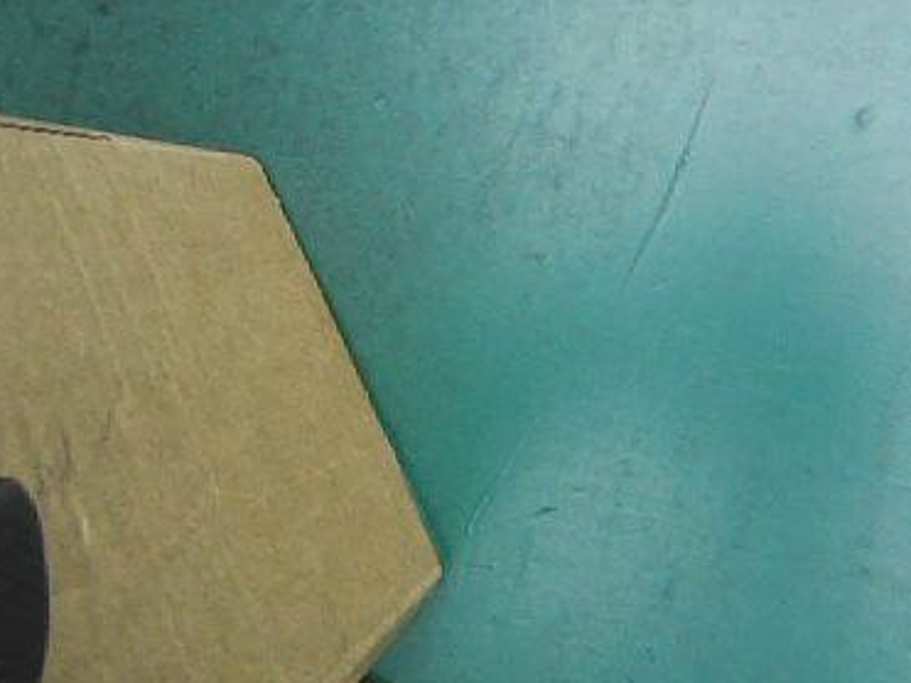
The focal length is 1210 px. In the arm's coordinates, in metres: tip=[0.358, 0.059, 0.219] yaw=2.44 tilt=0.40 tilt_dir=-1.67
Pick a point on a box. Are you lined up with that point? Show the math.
Box: at (11, 310)
Going straight down, the gripper lands at: (631, 383)
Gap right in the picture ≈ -0.065 m
Gap up in the picture ≈ 0.023 m
Picture right, in the arm's axes = (cos(yaw), sin(yaw)) = (cos(2.44), sin(2.44)) = (-0.764, 0.645)
Picture up, in the arm's axes = (-sin(yaw), cos(yaw)) = (-0.645, -0.764)
Move = gap right * picture right + gap up * picture up = -0.065 * (-0.764, 0.645) + 0.023 * (-0.645, -0.764) = (0.035, -0.059) m
New position = tip + move = (0.358, 0.059) + (0.035, -0.059) = (0.393, 0.000) m
Distance to move = sqrt(0.035^2 + (-0.059)^2) = 0.069 m
Lined up (within 0.02 m)? 0.069 >= 0.02, so no
